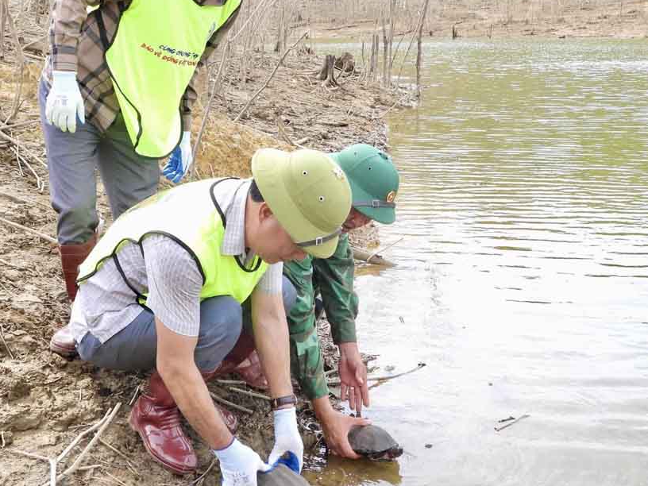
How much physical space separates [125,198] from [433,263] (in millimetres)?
2272

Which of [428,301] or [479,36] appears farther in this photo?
[479,36]

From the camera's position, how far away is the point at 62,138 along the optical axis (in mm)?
2615

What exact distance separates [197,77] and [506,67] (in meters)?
13.8

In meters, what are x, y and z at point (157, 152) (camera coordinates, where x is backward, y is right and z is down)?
(-2.64, -0.52, -0.28)

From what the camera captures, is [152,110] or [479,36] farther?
[479,36]

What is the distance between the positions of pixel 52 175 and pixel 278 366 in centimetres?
95

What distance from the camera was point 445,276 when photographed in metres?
4.52

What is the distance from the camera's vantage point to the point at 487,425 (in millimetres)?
2989

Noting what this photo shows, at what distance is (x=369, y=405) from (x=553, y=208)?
3351 millimetres

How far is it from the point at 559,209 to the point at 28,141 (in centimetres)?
352

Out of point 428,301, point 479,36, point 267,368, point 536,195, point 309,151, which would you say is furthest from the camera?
point 479,36

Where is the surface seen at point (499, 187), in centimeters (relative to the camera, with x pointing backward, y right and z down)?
(-662, 134, -43)

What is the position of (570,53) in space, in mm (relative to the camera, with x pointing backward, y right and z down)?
(-19285, 5466, -4213)

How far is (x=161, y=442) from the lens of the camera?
241cm

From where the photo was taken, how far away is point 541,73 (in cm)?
1486

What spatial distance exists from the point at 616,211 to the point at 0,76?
13.4 feet

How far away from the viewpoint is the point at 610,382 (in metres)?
3.35

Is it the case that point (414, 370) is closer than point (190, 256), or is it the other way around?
point (190, 256)

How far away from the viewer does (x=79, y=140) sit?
104 inches

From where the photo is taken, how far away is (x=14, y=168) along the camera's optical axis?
3.92m

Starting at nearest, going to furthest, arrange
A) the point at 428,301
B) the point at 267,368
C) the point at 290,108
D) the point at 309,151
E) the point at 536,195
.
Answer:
the point at 309,151, the point at 267,368, the point at 428,301, the point at 536,195, the point at 290,108

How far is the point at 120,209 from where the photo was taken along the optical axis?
9.50 feet
